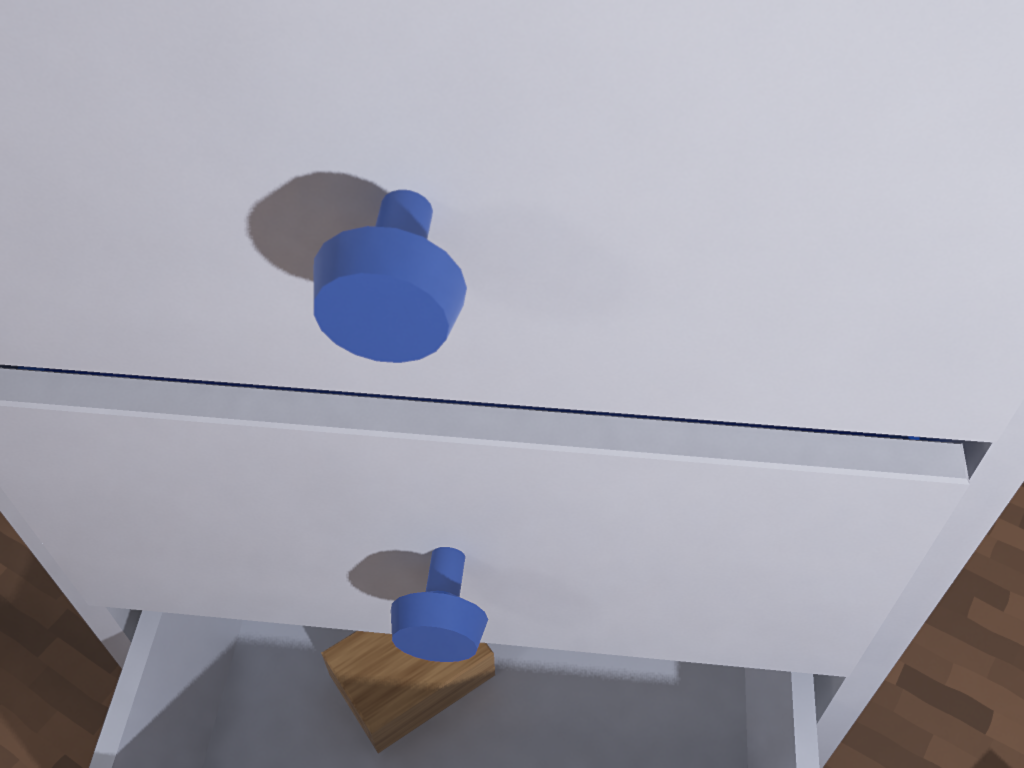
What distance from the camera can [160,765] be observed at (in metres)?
0.423

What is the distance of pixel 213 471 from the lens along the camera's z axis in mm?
289

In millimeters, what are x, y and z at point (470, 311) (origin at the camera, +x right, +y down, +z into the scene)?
(-9, -15, 225)

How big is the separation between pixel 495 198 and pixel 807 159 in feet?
0.184

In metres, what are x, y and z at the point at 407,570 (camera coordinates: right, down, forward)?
(-0.032, 0.057, 0.324)

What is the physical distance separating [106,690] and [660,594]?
31.8 cm

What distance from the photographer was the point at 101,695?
50.9cm

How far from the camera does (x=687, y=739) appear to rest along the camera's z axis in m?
0.478

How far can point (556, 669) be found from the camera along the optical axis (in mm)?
498

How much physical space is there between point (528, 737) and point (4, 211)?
34.5cm

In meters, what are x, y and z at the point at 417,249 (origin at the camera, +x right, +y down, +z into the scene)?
(-0.016, -0.023, 0.180)

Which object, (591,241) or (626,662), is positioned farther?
(626,662)

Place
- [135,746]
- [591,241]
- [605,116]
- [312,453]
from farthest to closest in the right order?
[135,746] > [312,453] > [591,241] > [605,116]

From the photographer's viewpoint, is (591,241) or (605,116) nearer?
(605,116)

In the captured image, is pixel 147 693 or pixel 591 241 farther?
pixel 147 693

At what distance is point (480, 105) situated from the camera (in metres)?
0.182

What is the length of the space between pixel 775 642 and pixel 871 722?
0.646 feet

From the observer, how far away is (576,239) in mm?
205

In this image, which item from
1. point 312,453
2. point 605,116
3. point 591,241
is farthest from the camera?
point 312,453

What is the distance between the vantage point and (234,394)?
274mm

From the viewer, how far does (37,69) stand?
0.185m

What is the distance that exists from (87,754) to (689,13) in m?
0.458

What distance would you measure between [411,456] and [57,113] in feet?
0.389
